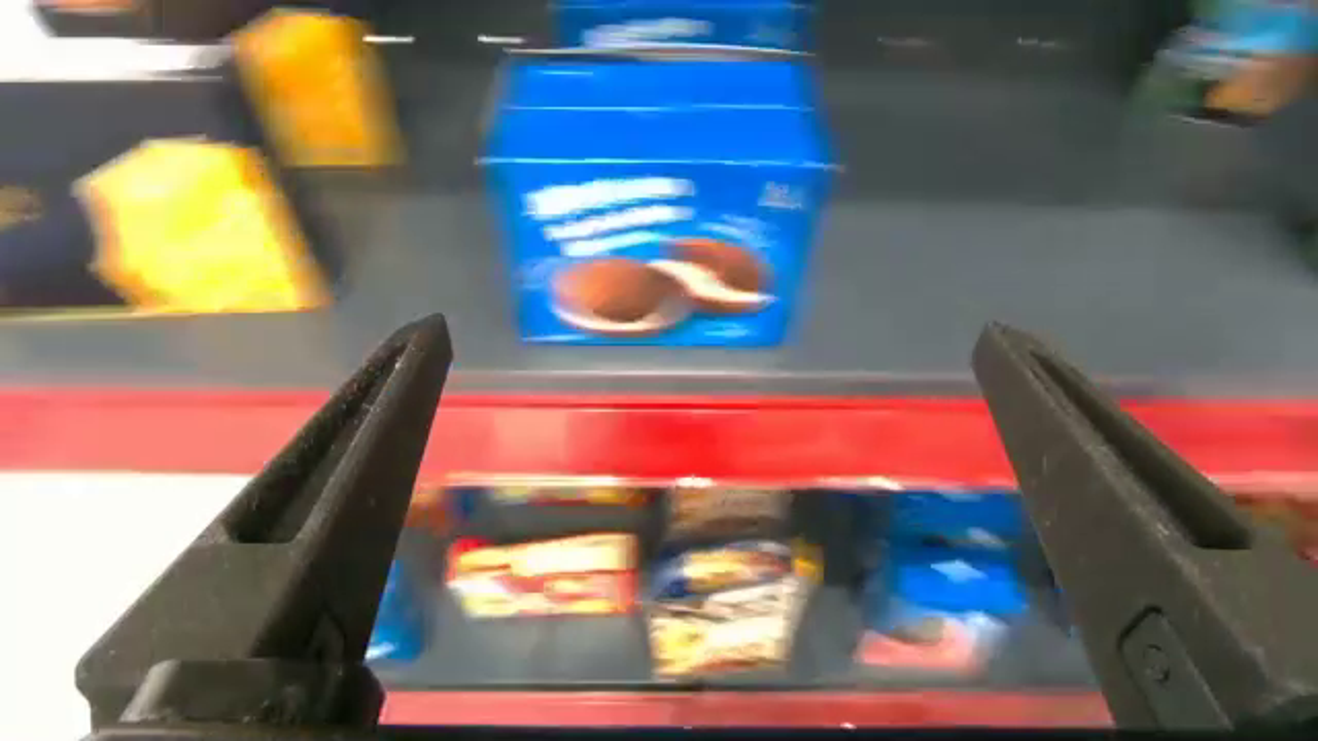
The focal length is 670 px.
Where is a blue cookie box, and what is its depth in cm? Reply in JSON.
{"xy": [688, 136], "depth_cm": 21.3}
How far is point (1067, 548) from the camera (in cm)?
9.6
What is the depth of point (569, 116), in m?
0.22
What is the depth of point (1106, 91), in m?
0.41
